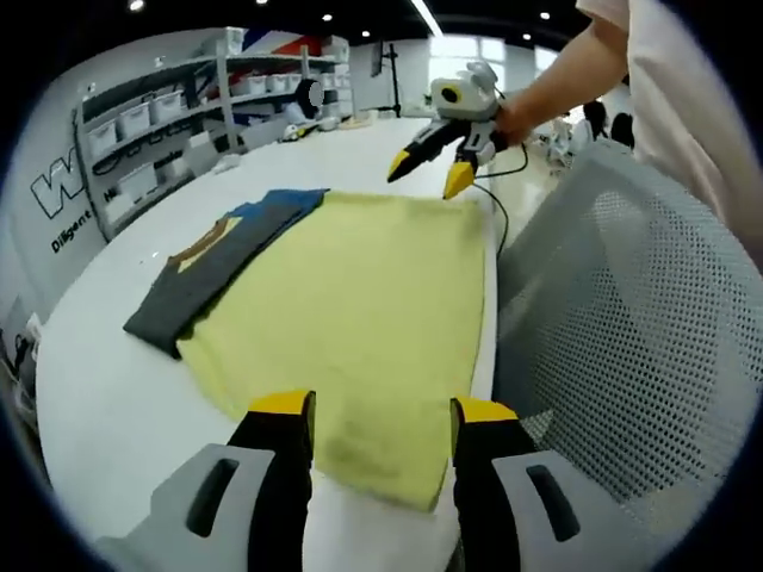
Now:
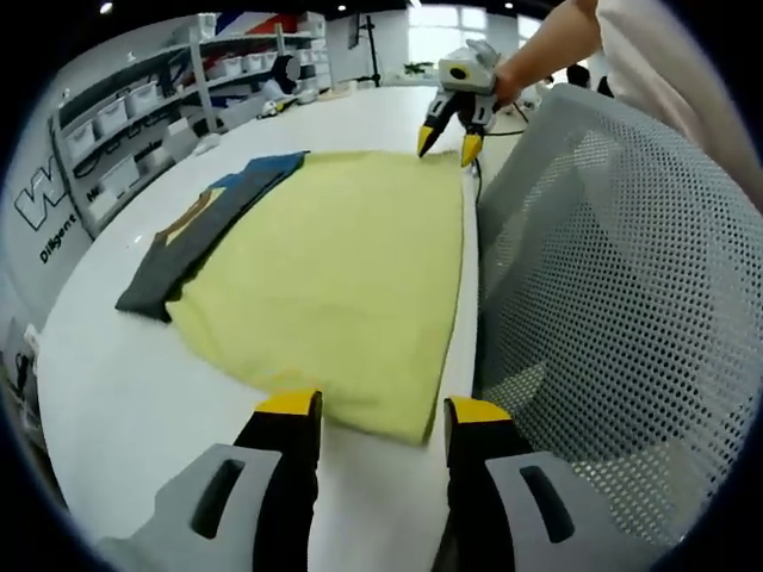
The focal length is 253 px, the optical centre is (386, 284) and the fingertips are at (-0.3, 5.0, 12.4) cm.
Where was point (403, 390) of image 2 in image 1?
[413, 452]
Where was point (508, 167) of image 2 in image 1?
[533, 226]
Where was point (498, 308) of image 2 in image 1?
[515, 369]
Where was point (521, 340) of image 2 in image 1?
[534, 394]
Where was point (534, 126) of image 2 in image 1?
[564, 187]
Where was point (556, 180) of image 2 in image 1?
[578, 240]
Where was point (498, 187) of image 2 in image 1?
[523, 246]
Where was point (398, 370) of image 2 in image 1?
[409, 429]
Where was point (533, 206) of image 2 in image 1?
[555, 266]
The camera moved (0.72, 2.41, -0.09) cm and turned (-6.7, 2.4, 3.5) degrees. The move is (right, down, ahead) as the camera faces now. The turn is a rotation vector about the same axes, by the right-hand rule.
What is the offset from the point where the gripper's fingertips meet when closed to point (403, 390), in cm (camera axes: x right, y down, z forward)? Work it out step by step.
In image 1: (413, 452)
Lens distortion: too large to triangulate
Depth by eye: about 13.1 cm
Right of the camera: about 0.9 cm
Down from the camera: about 5.9 cm
Offset = (right, down, depth) - fingertips = (0.9, 5.9, 13.1) - (-0.3, 5.0, 12.4) = (1.2, 0.9, 0.7) cm
Is that point where the fingertips would close? maybe
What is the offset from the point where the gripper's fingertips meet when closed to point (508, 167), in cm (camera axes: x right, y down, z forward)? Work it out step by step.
In image 1: (533, 226)
Lens distortion: too large to triangulate
Depth by eye: about 21.9 cm
Right of the camera: about 12.6 cm
Down from the camera: about -12.1 cm
Offset = (right, down, depth) - fingertips = (12.6, -12.1, 21.9) - (-0.3, 5.0, 12.4) = (12.9, -17.1, 9.5) cm
Is that point where the fingertips would close? no
